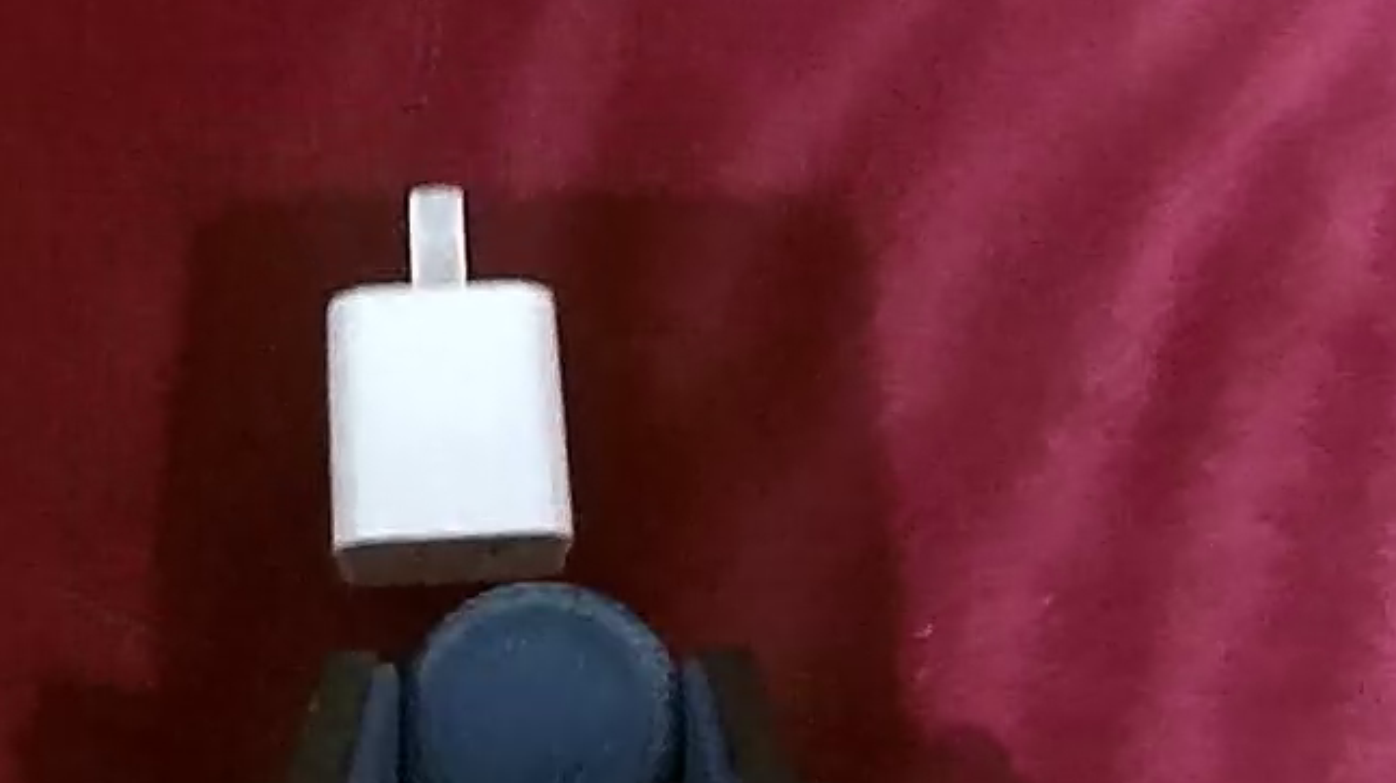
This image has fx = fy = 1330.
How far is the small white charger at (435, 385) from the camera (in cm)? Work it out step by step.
True size ≈ 2.7 cm
Endpoints: (324, 389), (561, 381)
Size in pixels = √((561 - 324)² + (389 - 381)²) = 237 px
Distance from the camera = focal length × true size / size in pixels = 1330 × 2.7 / 237 = 15.2 cm
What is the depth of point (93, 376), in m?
0.172
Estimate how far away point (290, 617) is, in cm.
16.0
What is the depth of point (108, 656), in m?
0.158
